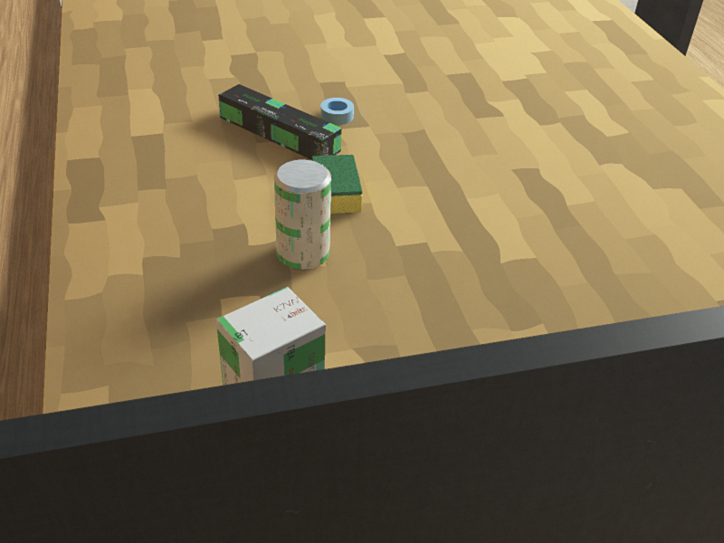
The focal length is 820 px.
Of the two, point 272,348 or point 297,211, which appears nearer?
point 272,348

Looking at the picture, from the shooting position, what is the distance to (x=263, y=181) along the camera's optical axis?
1.147 metres

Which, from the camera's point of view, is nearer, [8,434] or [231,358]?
[8,434]

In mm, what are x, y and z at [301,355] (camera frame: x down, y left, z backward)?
(77, 55, -756)

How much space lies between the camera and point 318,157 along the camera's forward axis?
1133mm

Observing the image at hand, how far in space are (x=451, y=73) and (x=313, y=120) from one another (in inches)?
13.22

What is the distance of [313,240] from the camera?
0.976 m

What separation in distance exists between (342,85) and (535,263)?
20.21 inches

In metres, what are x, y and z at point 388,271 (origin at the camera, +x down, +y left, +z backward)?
(0.001, -0.033, -1.011)

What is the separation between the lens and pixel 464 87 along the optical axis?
4.531 feet

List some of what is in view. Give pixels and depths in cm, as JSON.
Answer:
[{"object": "sponge", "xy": [343, 183], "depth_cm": 109.0}, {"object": "box", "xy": [280, 122], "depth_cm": 119.2}, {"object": "can", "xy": [302, 214], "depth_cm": 94.6}]

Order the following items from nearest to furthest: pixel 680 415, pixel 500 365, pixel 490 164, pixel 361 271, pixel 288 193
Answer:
pixel 500 365 < pixel 680 415 < pixel 288 193 < pixel 361 271 < pixel 490 164

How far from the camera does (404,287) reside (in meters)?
0.991

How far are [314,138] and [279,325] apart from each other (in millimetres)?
480

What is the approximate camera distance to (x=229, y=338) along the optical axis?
2.432ft

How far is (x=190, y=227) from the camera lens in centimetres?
106.1

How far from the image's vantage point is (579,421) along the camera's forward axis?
414 millimetres

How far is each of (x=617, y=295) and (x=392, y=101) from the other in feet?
1.719
